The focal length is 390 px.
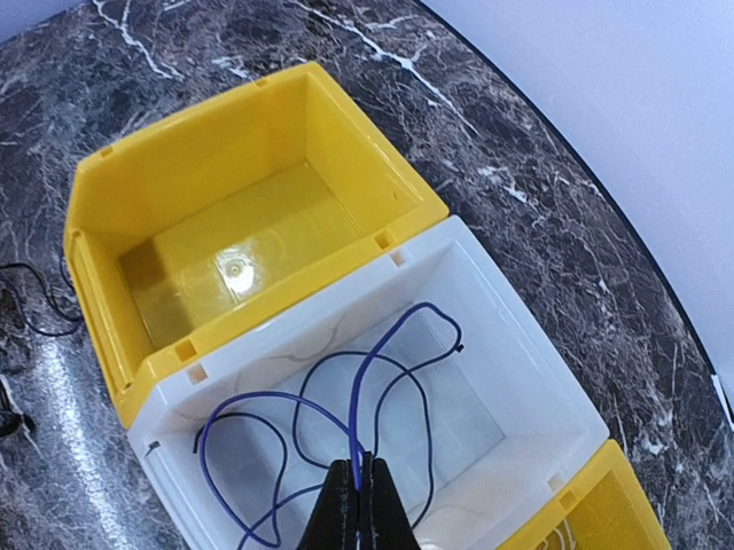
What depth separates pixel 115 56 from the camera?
0.986 feet

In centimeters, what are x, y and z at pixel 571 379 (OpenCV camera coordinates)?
(8.9, 4.3, 14.2)

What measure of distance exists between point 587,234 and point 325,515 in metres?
0.288

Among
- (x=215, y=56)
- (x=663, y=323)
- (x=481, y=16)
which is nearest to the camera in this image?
(x=663, y=323)

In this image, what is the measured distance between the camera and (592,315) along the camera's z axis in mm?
243

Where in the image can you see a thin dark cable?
(354, 401)

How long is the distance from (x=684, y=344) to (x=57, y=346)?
0.462m

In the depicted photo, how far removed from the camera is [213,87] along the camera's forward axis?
11.37 inches

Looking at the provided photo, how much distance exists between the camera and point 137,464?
0.581 ft

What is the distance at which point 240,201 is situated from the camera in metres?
0.244

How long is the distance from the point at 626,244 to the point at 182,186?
1.092 ft

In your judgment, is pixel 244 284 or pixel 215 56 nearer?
pixel 244 284

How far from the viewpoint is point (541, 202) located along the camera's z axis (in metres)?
0.277

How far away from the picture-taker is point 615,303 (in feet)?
0.819

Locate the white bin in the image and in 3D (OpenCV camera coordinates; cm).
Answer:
(535,332), at (7.3, 2.3, 14.9)

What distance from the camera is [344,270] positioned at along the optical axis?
0.152 meters

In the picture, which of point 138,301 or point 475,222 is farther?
point 475,222

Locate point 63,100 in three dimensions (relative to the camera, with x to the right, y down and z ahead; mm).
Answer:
(-276, -166, 274)

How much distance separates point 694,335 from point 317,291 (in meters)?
0.326
